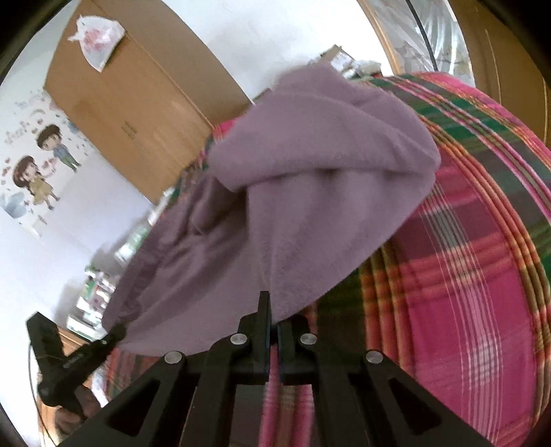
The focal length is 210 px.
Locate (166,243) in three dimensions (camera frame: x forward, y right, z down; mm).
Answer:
(286, -158, 4)

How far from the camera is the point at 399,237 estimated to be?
145mm

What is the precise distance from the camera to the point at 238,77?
107.4 centimetres

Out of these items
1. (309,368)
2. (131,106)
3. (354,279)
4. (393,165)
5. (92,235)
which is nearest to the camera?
(309,368)

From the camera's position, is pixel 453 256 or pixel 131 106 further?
pixel 131 106

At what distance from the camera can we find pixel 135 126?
838mm

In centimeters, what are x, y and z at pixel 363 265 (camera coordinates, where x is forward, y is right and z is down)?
(15.0, 6.8, 1.9)

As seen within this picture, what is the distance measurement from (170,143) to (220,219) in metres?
0.964

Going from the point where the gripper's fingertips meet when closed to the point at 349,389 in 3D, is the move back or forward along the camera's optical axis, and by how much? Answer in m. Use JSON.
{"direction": "back", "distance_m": 0.079}

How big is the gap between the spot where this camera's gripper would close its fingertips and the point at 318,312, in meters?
0.041

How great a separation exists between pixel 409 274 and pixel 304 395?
11.0 cm

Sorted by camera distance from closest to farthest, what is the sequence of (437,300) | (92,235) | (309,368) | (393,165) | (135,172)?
1. (309,368)
2. (437,300)
3. (393,165)
4. (92,235)
5. (135,172)

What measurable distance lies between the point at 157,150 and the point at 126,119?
0.279m

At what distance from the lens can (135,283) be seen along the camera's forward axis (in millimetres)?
261

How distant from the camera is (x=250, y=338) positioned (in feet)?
0.266

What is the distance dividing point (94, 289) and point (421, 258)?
4.052 feet

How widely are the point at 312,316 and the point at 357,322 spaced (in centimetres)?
3.5

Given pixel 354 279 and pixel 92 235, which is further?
pixel 92 235

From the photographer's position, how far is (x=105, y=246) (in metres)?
1.062

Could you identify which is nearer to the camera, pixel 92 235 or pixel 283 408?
pixel 283 408

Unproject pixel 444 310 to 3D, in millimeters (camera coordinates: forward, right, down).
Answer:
(97, 109, 44)

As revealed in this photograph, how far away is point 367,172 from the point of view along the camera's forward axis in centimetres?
13.1

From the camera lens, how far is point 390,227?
0.406 ft

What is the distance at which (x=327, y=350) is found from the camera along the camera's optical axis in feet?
0.232

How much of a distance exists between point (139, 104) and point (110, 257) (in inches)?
37.32

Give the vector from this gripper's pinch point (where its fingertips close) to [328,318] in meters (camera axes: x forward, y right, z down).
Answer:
(0.013, 0.038, 0.020)

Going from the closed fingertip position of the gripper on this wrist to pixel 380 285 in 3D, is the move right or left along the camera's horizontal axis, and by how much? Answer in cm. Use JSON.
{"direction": "right", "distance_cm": 7.4}
